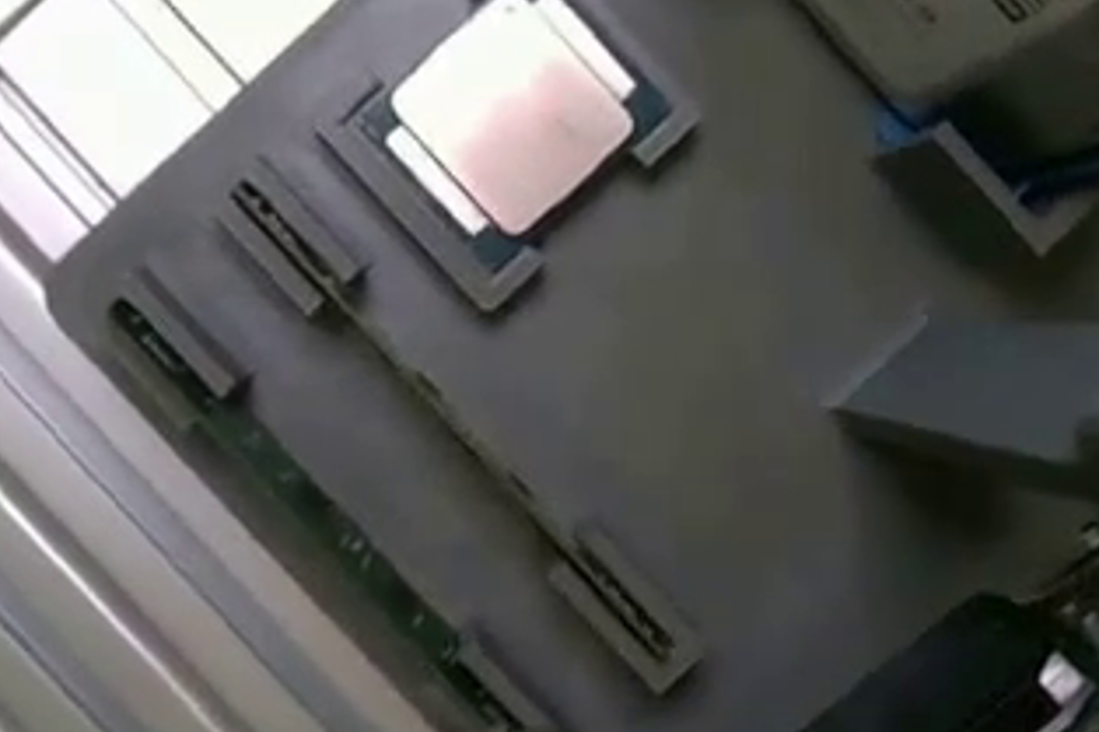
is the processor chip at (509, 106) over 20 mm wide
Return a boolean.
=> true
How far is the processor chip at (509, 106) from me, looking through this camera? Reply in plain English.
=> The estimated depth of the processor chip at (509, 106) from the camera is 29.8 cm.
